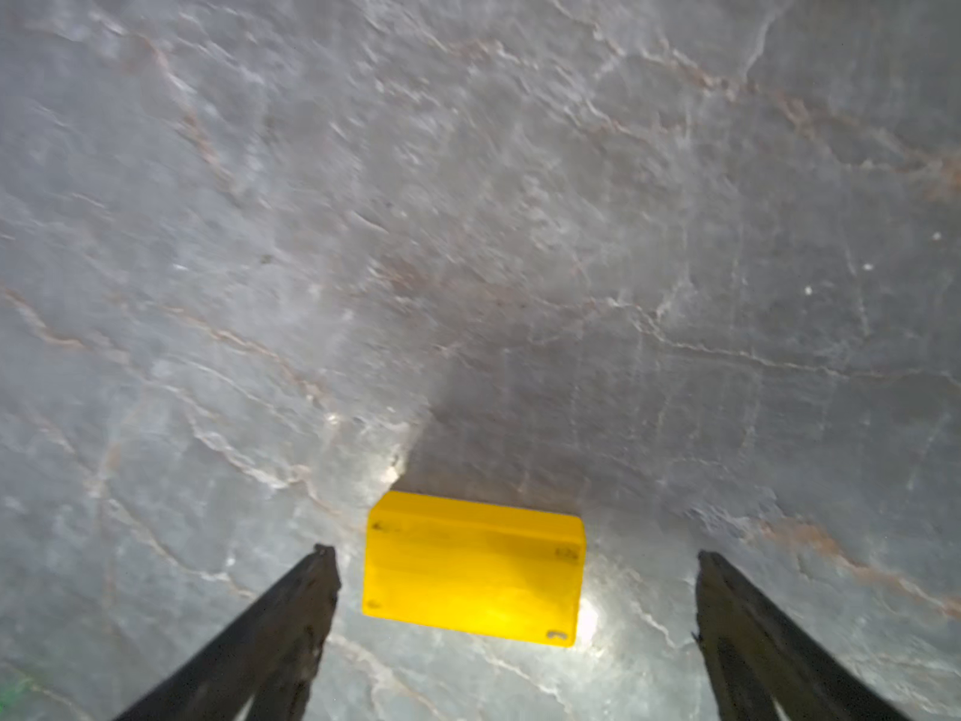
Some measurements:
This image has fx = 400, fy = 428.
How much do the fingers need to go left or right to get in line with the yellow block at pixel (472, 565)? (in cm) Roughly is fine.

1 centimeter to the left, approximately.

